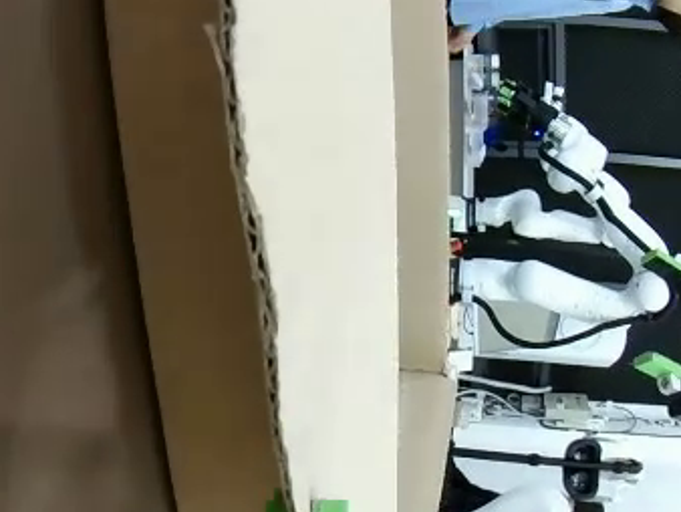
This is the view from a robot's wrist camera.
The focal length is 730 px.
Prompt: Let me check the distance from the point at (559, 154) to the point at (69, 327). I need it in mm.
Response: Straight line: 1938 millimeters.

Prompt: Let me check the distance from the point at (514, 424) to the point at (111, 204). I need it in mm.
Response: Straight line: 4937 millimeters.

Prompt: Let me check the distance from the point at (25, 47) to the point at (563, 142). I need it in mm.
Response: Straight line: 1963 millimeters.

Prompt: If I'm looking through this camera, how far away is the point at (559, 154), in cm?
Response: Roughly 199.8 centimeters.

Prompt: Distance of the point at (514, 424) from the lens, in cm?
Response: It's about 486.4 centimeters away.

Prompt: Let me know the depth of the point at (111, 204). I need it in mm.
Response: It's 243 millimeters away.

